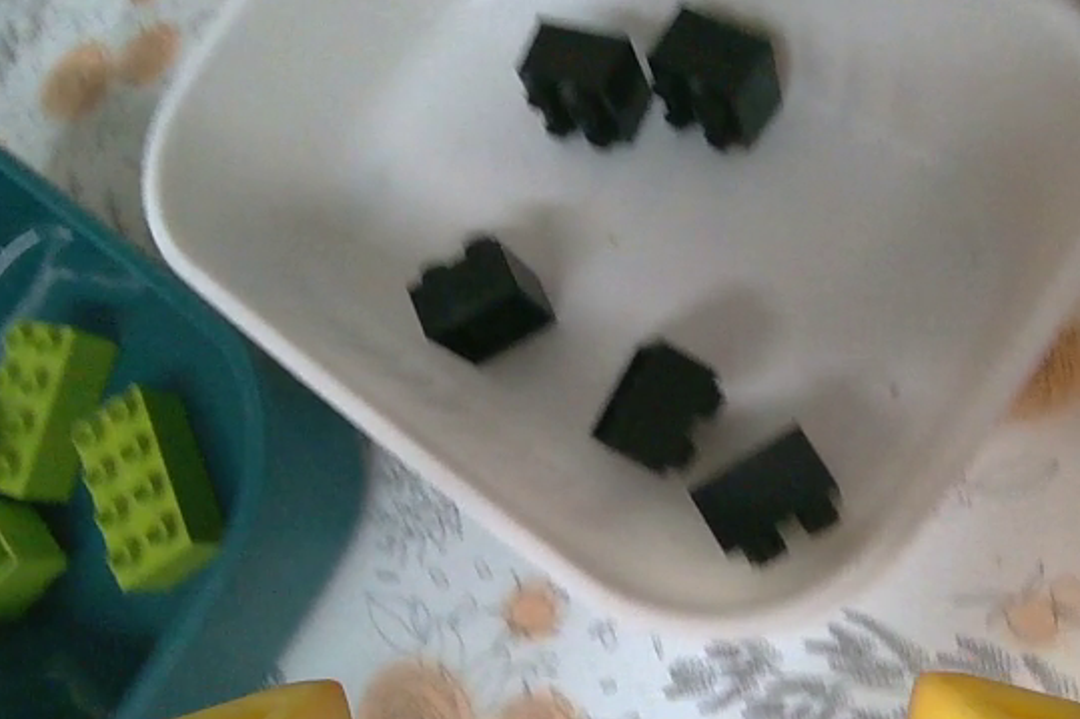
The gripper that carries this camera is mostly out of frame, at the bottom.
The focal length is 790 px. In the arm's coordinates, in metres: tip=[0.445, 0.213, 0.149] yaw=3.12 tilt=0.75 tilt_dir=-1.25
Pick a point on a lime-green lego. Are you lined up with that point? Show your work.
Lime-green lego: at (159, 519)
Going straight down, the gripper lands at: (770, 667)
Gap right in the picture ≈ -0.191 m
Gap up in the picture ≈ 0.047 m
Picture right, in the arm's axes = (cos(yaw), sin(yaw)) = (cos(3.12), sin(3.12)) = (-1.000, 0.022)
Picture up, in the arm's axes = (-sin(yaw), cos(yaw)) = (-0.022, -1.000)
Move = gap right · picture right + gap up · picture up = -0.191 · (-1.000, 0.022) + 0.047 · (-0.022, -1.000) = (0.190, -0.051) m
Target = tip + move = (0.445, 0.213) + (0.190, -0.051) = (0.635, 0.162) m
Length of the move = √(0.190² + (-0.051)²) = 0.197 m
Lined up (within 0.02 m)? 0.197 ≥ 0.02, so no
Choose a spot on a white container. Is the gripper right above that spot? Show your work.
White container: at (876, 269)
Going straight down, the gripper lands at: (770, 667)
Gap right in the picture ≈ 0.038 m
Gap up in the picture ≈ 0.109 m
Picture right, in the arm's axes = (cos(yaw), sin(yaw)) = (cos(3.12), sin(3.12)) = (-1.000, 0.022)
Picture up, in the arm's axes = (-sin(yaw), cos(yaw)) = (-0.022, -1.000)
Move = gap right · picture right + gap up · picture up = 0.038 · (-1.000, 0.022) + 0.109 · (-0.022, -1.000) = (-0.040, -0.108) m
Target = tip + move = (0.445, 0.213) + (-0.040, -0.108) = (0.405, 0.105) m
Length of the move = √((-0.040)² + (-0.108)²) = 0.115 m
Lined up (within 0.02 m)? 0.115 ≥ 0.02, so no
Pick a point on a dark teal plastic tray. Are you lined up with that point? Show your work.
Dark teal plastic tray: at (101, 661)
Going straight down, the gripper lands at: (770, 667)
Gap right in the picture ≈ -0.236 m
Gap up in the picture ≈ 0.002 m
Picture right, in the arm's axes = (cos(yaw), sin(yaw)) = (cos(3.12), sin(3.12)) = (-1.000, 0.022)
Picture up, in the arm's axes = (-sin(yaw), cos(yaw)) = (-0.022, -1.000)
Move = gap right · picture right + gap up · picture up = -0.236 · (-1.000, 0.022) + 0.002 · (-0.022, -1.000) = (0.236, -0.007) m
Target = tip + move = (0.445, 0.213) + (0.236, -0.007) = (0.681, 0.206) m
Length of the move = √(0.236² + (-0.007)²) = 0.236 m
Lined up (within 0.02 m)? 0.236 ≥ 0.02, so no
